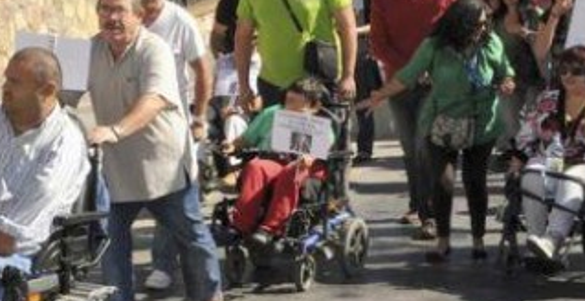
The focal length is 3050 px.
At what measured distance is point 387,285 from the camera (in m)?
17.3

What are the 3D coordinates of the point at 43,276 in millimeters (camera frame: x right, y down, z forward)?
(-1049, 528, 12860)

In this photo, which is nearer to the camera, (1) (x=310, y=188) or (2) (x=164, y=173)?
(2) (x=164, y=173)

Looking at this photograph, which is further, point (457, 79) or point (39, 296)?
point (457, 79)

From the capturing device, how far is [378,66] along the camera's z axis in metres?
25.1

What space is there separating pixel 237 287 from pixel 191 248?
2.11 meters

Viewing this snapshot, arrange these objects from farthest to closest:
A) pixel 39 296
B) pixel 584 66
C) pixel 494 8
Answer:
pixel 494 8 > pixel 584 66 > pixel 39 296

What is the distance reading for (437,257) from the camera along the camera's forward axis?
18.2 metres

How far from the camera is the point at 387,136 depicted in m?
28.2

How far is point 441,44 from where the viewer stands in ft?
57.8

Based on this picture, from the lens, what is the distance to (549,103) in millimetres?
18295

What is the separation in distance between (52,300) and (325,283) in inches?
175

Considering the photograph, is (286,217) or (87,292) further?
(286,217)

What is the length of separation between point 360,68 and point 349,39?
7.56m

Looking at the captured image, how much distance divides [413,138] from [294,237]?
3242 mm

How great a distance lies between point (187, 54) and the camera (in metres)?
16.1

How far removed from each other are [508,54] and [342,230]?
4439 mm

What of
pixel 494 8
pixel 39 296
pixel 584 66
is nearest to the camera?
pixel 39 296

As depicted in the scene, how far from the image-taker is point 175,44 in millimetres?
16152

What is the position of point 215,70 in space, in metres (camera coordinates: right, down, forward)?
(-0.58, -0.60, 22.97)

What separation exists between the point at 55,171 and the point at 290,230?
411 centimetres

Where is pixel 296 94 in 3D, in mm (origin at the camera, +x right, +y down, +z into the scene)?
(20, -313, 17032)

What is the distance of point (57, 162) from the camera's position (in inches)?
503
